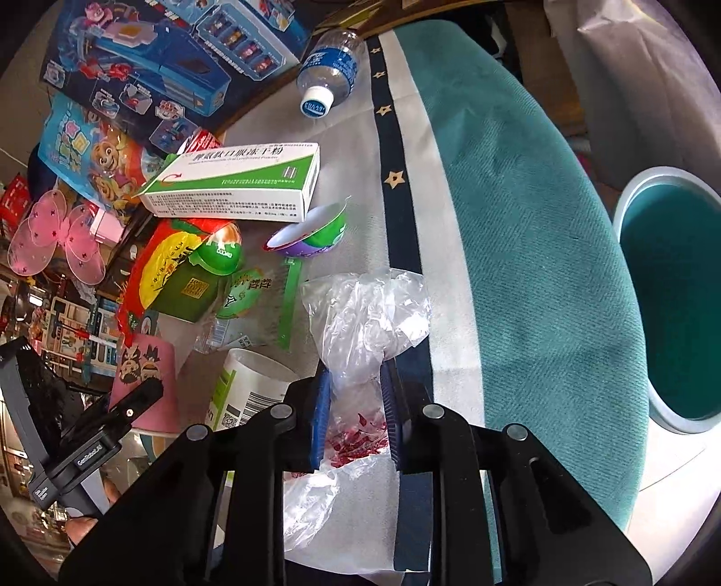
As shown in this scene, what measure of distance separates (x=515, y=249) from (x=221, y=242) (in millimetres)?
208

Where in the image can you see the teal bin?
(676, 293)

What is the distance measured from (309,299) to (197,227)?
0.14 m

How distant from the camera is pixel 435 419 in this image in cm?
7.2

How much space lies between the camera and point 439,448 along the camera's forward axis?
0.06 metres

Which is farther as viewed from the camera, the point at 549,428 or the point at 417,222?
the point at 417,222

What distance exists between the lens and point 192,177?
18.1cm

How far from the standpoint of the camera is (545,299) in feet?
0.39

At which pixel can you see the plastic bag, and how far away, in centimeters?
(365,315), 11.3 centimeters

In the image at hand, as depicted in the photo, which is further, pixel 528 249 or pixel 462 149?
pixel 462 149

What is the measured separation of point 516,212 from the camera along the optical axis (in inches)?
5.46

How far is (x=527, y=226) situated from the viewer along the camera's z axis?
13.3 cm

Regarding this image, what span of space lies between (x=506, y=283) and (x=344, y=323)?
8.8 centimetres

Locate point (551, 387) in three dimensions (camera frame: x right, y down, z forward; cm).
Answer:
(9.6, 4.8, 10.5)

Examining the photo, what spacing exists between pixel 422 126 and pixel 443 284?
0.14 metres

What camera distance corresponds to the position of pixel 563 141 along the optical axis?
132 millimetres

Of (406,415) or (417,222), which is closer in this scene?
(406,415)

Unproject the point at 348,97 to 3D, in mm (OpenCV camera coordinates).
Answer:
(-9, -219, 260)

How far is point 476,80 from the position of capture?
0.18 meters
